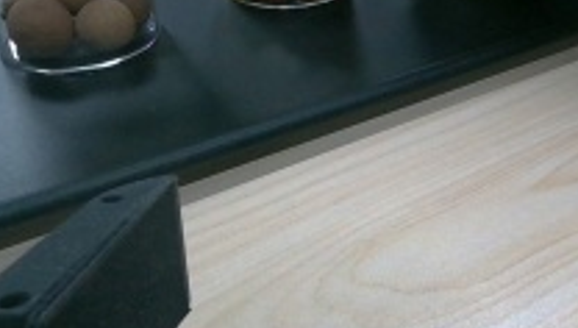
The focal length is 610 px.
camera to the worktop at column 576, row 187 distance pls ~187 millimetres
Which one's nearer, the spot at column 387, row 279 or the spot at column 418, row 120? the spot at column 387, row 279
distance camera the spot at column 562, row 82 ~240 millimetres
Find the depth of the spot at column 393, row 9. ~285 millimetres
